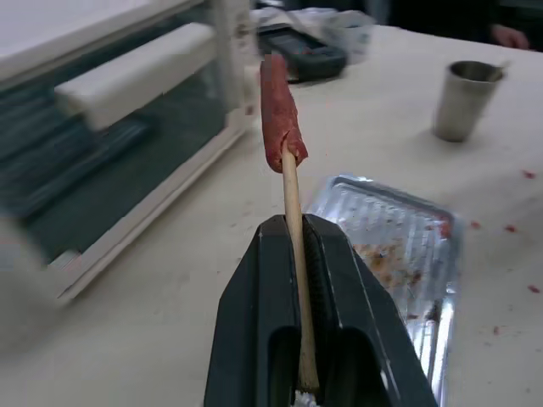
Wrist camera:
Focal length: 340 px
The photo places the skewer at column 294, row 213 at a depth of 0.095 meters.
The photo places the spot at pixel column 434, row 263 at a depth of 0.282 meters.
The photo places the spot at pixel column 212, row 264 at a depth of 0.302 meters.
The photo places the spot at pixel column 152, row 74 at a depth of 0.208 meters.
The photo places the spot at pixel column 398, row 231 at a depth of 0.309 meters.
